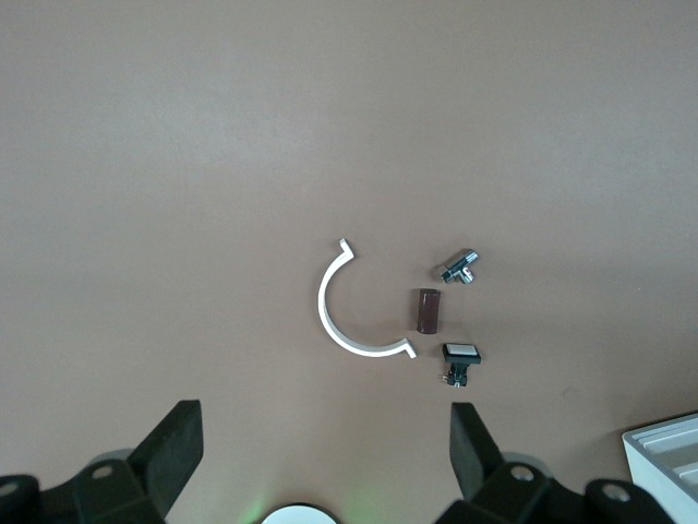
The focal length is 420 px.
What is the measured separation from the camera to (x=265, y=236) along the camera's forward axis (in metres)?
0.611

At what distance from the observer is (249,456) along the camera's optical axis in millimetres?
679

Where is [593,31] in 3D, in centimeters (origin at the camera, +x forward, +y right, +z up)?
(54.9, 31.6, 30.9)

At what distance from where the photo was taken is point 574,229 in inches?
23.54

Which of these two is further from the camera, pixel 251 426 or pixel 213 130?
pixel 251 426

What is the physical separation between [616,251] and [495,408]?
0.961 feet

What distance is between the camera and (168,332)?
642 millimetres

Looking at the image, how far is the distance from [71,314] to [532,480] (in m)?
0.718

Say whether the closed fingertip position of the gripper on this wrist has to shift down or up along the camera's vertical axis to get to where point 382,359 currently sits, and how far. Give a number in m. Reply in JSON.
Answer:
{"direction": "down", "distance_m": 0.079}

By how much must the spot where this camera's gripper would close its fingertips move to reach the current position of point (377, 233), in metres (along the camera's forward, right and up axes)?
(0.442, 0.047, 0.110)

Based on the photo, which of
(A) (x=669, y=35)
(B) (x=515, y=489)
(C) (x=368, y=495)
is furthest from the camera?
(C) (x=368, y=495)

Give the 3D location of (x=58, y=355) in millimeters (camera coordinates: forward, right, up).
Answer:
(654, -459, -138)

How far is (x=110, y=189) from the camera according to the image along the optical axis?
0.604 metres

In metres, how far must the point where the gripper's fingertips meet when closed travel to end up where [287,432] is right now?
0.552

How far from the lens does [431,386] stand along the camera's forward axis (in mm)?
648

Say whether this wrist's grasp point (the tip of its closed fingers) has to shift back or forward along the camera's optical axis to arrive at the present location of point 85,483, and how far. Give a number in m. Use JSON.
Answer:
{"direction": "back", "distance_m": 0.064}

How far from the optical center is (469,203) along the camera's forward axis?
0.595m

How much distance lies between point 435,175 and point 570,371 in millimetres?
362

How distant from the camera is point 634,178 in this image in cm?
58.2

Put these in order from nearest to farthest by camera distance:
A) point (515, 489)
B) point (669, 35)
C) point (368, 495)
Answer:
point (515, 489) → point (669, 35) → point (368, 495)

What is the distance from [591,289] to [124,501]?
25.87 inches

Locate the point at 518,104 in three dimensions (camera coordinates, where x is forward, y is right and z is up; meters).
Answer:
(0.568, 0.225, 0.220)

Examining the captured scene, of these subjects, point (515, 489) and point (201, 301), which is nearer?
point (515, 489)

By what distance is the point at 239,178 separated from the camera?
0.597 meters

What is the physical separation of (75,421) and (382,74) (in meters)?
0.711

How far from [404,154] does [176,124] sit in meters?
0.319

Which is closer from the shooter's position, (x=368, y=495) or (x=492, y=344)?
(x=492, y=344)
